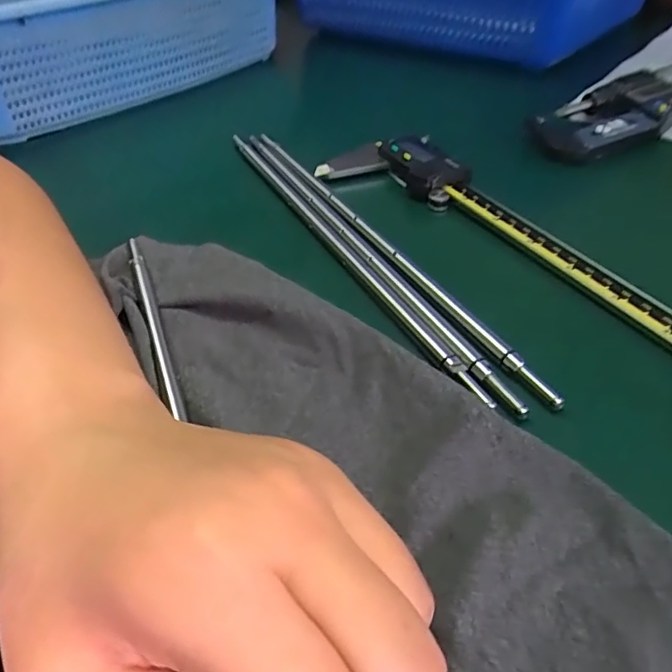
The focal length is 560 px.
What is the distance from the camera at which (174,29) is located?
0.411 metres

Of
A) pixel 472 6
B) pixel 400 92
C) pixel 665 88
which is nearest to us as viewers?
pixel 665 88

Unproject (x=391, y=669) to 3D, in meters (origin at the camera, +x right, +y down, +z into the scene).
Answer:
(0.010, 0.060, 0.101)

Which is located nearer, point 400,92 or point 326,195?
point 326,195

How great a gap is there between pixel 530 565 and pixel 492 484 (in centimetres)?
2.5

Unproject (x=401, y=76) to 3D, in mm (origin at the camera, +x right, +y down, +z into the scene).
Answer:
(64, -252, 542)

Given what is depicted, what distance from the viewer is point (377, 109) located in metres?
0.610

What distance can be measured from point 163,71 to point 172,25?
4.1 centimetres

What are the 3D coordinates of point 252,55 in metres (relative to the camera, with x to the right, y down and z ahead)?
(-0.074, -0.251, 0.499)

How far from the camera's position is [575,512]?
0.164 metres

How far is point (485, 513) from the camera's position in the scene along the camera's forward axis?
6.46 inches

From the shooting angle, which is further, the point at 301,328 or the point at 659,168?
the point at 659,168

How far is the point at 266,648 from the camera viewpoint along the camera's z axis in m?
0.095

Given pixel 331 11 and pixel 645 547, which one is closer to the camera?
pixel 645 547

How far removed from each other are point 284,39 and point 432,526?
1.888 feet

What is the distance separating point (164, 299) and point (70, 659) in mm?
165

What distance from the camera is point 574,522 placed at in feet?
0.534

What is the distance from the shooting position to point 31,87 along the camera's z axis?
1.261 feet

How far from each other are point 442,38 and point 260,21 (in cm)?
15.5

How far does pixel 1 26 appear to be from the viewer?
346 mm

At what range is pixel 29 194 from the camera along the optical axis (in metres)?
0.239

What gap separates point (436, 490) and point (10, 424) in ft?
0.395

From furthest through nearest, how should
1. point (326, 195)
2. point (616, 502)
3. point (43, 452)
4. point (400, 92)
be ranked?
point (400, 92)
point (326, 195)
point (616, 502)
point (43, 452)
